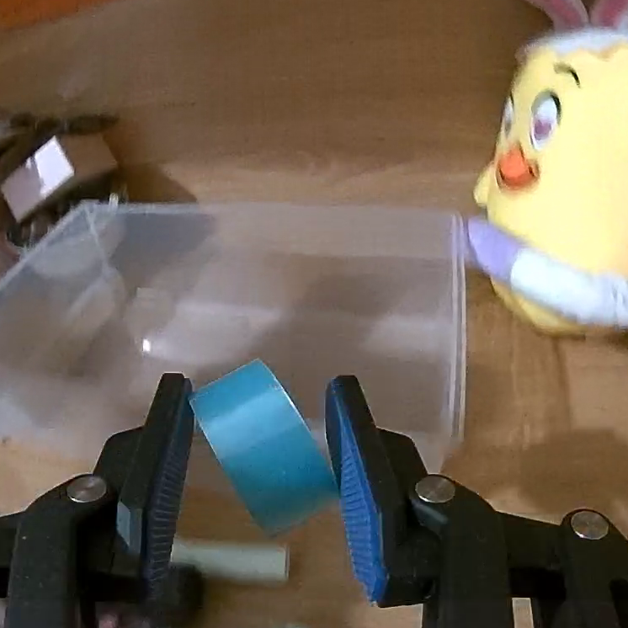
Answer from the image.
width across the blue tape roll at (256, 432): 1.9 cm
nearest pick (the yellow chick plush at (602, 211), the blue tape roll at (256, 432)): the blue tape roll
